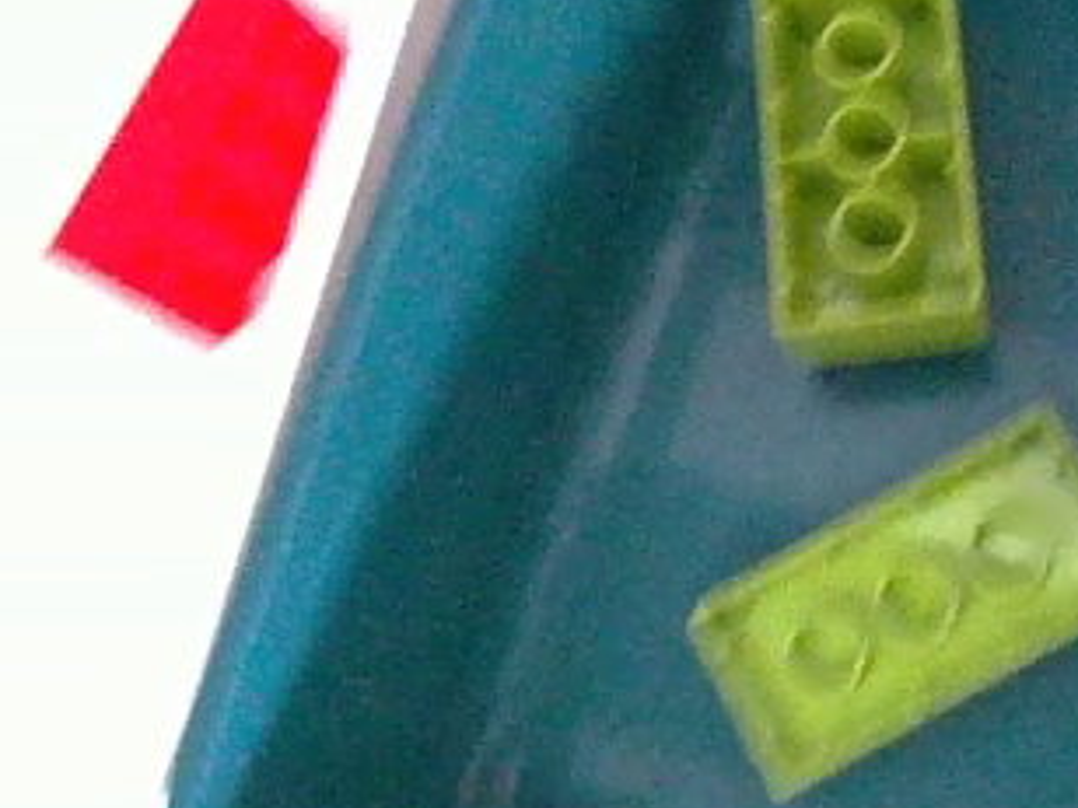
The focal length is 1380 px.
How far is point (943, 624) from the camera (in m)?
0.21
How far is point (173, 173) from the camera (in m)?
0.24
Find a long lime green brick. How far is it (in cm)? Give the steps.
Pixel: (995, 557)
Endpoints: (867, 506), (970, 693)
Span in pixels = sqrt((970 - 867)^2 + (693 - 506)^2) = 213 px
True span: about 3.3 cm
Depth = focal length * true span / span in pixels = 1380 * 3.3 / 213 = 21.4 cm
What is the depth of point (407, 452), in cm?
20.3
